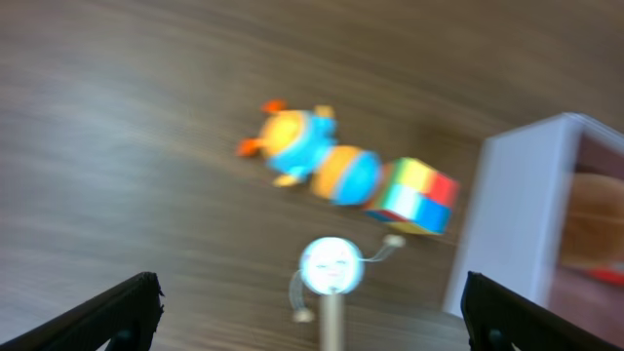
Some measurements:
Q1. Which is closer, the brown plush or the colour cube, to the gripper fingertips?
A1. the colour cube

